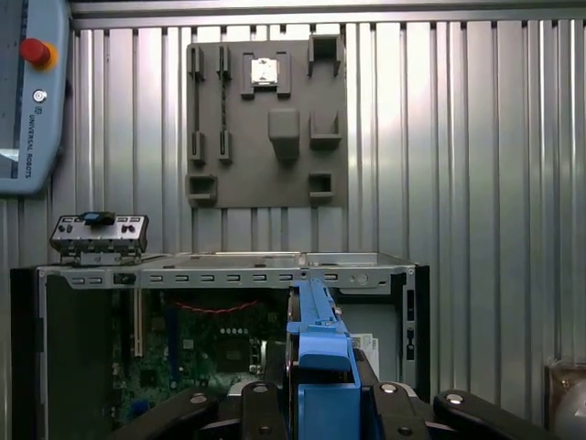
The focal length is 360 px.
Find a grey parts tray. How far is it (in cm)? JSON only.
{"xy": [276, 170], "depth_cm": 46.8}
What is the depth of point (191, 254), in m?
0.464
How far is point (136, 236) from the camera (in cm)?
34.4
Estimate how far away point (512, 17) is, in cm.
47.0
